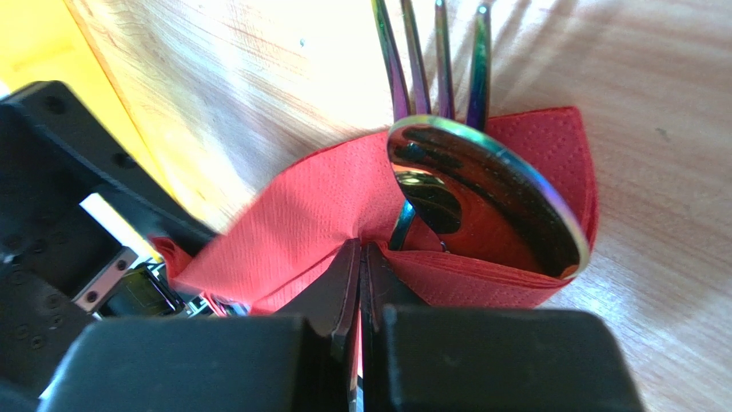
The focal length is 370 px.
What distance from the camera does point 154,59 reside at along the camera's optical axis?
0.199m

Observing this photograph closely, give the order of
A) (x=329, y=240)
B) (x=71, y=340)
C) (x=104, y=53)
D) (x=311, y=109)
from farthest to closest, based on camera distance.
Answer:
(x=104, y=53), (x=71, y=340), (x=329, y=240), (x=311, y=109)

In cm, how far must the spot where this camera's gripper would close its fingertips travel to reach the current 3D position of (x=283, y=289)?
4.2

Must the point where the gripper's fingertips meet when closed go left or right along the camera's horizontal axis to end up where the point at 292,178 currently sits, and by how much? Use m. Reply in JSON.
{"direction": "left", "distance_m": 0.025}

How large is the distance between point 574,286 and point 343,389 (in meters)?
0.061

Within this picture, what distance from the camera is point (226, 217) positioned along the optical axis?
0.320 m

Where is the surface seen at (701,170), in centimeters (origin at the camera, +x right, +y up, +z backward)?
(5.2, 0.5, -5.5)

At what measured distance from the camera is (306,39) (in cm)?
10.1

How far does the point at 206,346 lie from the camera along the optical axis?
0.032 metres

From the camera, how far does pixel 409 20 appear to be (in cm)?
7.4

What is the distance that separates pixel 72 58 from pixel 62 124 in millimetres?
174

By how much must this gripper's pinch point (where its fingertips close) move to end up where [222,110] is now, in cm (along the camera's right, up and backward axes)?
(-6.6, 6.2, -2.5)

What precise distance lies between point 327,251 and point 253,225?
0.107 ft

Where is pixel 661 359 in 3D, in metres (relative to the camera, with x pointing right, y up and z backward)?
(0.068, -0.035, -0.083)

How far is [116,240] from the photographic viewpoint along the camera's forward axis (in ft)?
0.658

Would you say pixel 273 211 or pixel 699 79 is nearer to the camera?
pixel 699 79

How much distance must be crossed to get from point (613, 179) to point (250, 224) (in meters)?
0.125

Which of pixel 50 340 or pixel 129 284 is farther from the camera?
pixel 129 284

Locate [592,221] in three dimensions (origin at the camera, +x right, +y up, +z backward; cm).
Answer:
(4.6, -0.3, -7.2)

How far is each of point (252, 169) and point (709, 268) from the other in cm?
18.0

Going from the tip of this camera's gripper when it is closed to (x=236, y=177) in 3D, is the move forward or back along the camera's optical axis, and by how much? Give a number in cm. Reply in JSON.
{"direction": "forward", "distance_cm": 7.6}

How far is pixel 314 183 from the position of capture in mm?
131

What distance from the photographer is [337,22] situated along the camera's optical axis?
89 millimetres

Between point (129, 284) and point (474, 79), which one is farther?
point (129, 284)

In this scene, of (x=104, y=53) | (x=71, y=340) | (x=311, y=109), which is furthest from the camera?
(x=104, y=53)

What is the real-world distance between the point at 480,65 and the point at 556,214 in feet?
0.107

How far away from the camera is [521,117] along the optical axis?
70 millimetres
